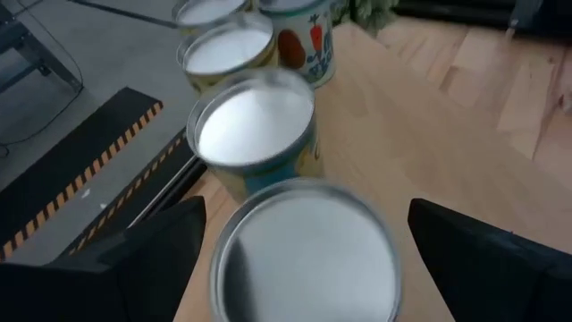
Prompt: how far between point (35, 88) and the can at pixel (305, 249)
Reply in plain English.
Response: Best guess: 319.5 cm.

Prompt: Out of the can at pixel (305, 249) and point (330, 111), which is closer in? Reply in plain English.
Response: The closer one is the can at pixel (305, 249).

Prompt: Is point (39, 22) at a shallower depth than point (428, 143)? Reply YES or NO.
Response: NO.

